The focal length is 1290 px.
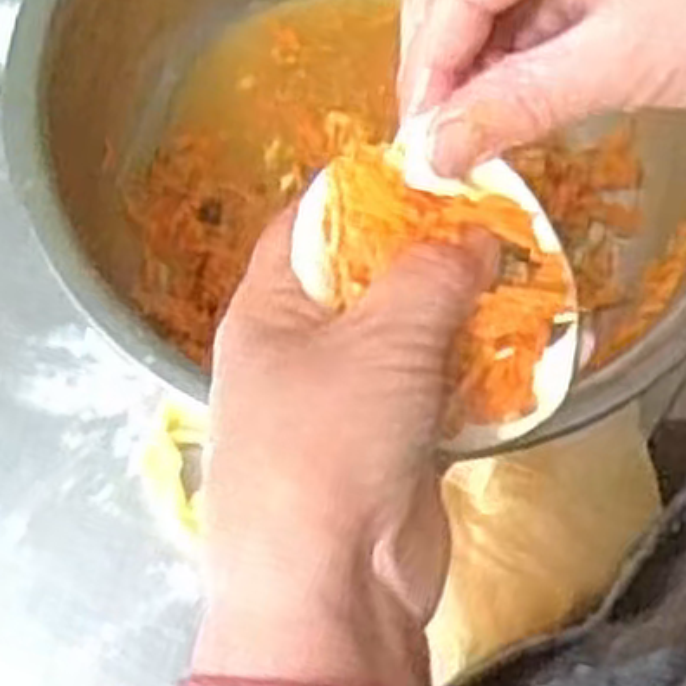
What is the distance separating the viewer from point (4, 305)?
1.585 ft

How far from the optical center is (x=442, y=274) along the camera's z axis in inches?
12.53

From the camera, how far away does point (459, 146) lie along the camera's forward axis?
0.33 metres

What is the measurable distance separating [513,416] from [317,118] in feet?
0.68

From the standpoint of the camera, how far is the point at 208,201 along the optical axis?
48.4 centimetres

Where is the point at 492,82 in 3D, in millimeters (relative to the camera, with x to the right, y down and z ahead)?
(36, -63, 316)

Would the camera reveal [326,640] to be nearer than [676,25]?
Yes

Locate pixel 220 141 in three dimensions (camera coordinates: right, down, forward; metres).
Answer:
(-0.047, -0.078, 0.495)

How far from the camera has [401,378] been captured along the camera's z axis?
29.8 cm

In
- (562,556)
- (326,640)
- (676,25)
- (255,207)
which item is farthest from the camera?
(255,207)

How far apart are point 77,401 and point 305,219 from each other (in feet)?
0.56

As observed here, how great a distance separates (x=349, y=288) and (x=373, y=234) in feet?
0.05

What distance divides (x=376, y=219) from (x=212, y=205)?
0.543 ft

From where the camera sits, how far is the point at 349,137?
1.651 feet

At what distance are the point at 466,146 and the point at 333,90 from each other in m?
0.19

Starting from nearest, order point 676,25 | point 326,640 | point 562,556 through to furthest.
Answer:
point 326,640
point 676,25
point 562,556

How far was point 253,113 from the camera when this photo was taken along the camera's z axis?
0.50 meters

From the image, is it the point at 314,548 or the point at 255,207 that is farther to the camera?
the point at 255,207

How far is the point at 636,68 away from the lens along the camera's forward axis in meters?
0.31

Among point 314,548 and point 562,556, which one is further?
point 562,556

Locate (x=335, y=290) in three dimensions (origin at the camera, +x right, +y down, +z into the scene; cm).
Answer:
(-0.2, -1.4, 33.3)

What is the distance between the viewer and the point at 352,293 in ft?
1.09

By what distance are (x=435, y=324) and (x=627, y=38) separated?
3.18 inches
